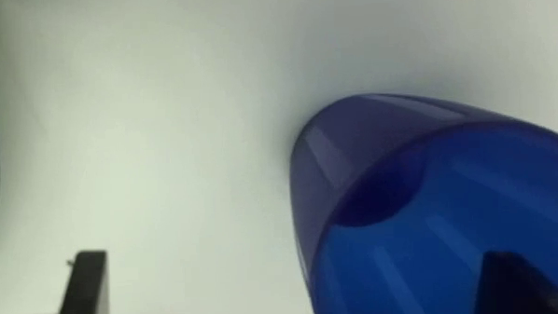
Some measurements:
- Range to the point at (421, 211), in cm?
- about 25.4 cm
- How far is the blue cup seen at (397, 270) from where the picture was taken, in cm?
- about 23.8 cm
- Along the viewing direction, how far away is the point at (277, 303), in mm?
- about 272 mm
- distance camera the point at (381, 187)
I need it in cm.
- about 25.7 cm
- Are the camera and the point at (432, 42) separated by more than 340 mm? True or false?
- false
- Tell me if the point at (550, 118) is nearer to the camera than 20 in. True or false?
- true
